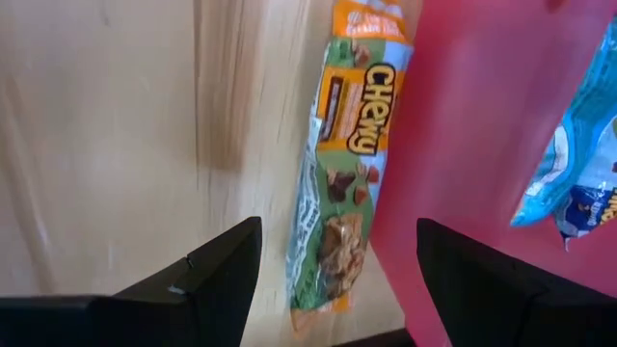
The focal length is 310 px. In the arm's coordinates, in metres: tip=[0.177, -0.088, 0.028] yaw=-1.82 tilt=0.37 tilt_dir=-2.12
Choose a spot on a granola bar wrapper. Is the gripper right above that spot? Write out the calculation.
Granola bar wrapper: at (369, 49)
Spot straight below the gripper: (326, 213)
Gap right in the picture ≈ 0.013 m
Gap up in the picture ≈ 0.058 m
Picture right, in the arm's axes = (cos(yaw), sin(yaw)) = (cos(-1.82), sin(-1.82)) = (-0.247, -0.969)
Picture up, in the arm's axes = (-sin(yaw), cos(yaw)) = (0.969, -0.247)
Move = gap right × picture right + gap up × picture up = 0.013 × (-0.247, -0.969) + 0.058 × (0.969, -0.247) = (0.053, -0.027) m
Target = tip + move = (0.177, -0.088) + (0.053, -0.027) = (0.230, -0.115) m
Length of the move = √(0.053² + (-0.027)²) = 0.059 m
Lined up (within 0.02 m)? 0.059 ≥ 0.02, so no
